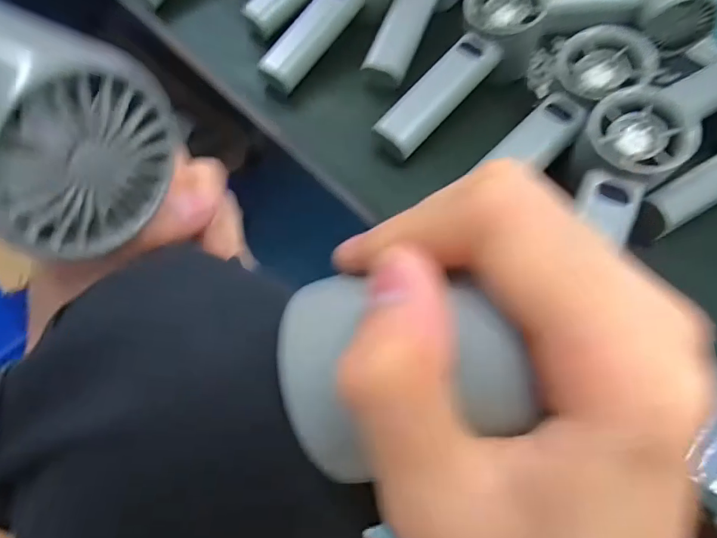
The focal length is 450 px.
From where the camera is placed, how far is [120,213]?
0.135 meters

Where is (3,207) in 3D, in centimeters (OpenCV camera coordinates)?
(-8.3, -1.4, 10.5)

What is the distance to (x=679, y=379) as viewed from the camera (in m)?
0.077

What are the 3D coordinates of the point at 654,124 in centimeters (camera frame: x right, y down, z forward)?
(17.8, -8.7, 27.2)

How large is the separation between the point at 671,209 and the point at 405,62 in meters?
0.210

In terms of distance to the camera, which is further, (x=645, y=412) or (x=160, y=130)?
(x=160, y=130)

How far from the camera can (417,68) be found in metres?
0.351

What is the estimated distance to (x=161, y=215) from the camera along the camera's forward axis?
0.503ft

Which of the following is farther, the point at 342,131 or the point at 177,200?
the point at 342,131

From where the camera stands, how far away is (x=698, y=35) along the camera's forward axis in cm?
35.3

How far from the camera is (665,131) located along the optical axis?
0.269 metres

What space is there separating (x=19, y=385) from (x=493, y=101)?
1.101 feet

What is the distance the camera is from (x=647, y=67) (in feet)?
0.953

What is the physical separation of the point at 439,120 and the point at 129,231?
0.813 ft

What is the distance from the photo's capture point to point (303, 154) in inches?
14.11

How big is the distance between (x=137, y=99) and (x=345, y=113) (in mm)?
251

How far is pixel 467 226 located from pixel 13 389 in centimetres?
11.2

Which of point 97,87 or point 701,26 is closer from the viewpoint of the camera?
point 97,87

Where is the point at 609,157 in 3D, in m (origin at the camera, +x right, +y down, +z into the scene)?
(0.147, -0.065, 0.264)

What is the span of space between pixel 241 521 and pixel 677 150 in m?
0.293

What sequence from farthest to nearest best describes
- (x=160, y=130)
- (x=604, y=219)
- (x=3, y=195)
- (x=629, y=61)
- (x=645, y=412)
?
(x=629, y=61)
(x=604, y=219)
(x=160, y=130)
(x=3, y=195)
(x=645, y=412)

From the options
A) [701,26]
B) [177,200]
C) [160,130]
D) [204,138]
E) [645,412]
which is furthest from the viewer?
[204,138]

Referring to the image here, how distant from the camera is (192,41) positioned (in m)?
0.398
